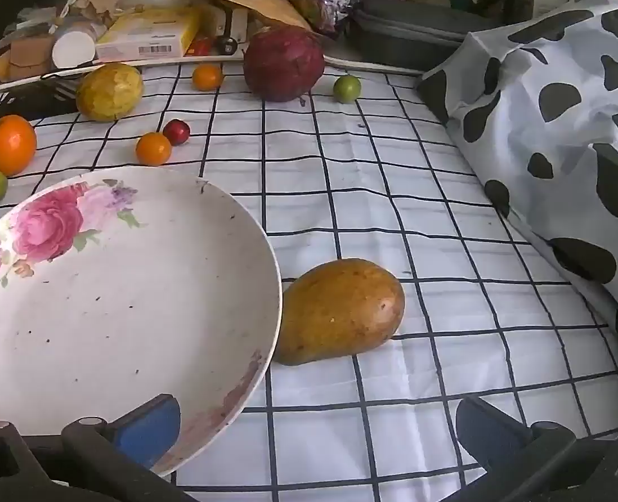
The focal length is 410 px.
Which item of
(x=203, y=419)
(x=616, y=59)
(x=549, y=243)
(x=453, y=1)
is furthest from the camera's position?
(x=453, y=1)

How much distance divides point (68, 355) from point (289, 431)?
0.406 ft

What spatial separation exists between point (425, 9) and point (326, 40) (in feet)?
0.414

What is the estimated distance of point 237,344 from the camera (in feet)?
0.661

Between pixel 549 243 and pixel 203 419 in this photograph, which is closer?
pixel 203 419

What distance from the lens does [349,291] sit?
0.674 ft

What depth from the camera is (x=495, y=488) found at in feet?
0.193

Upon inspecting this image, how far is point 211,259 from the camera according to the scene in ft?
0.788

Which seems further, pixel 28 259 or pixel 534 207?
pixel 534 207

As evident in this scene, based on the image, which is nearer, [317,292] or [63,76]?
[317,292]

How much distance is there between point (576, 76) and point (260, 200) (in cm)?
33.1

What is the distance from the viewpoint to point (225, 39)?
45.2 centimetres

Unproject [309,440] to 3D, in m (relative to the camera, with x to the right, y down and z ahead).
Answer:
(0.000, 0.089, 0.184)

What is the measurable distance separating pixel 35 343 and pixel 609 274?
36.1 centimetres

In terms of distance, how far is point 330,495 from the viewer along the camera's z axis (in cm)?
16.7

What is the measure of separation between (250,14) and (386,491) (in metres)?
0.517

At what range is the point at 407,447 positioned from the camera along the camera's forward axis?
0.186 m

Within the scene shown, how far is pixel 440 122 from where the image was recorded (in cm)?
39.7

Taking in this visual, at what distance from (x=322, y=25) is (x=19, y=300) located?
1.399 ft

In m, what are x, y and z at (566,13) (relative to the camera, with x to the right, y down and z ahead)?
(0.272, -0.266, 0.340)

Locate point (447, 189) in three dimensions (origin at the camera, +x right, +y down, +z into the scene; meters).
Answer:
(0.110, -0.051, 0.324)

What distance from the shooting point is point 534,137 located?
0.325m

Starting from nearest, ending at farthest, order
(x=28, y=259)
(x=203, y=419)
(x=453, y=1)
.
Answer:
1. (x=203, y=419)
2. (x=28, y=259)
3. (x=453, y=1)
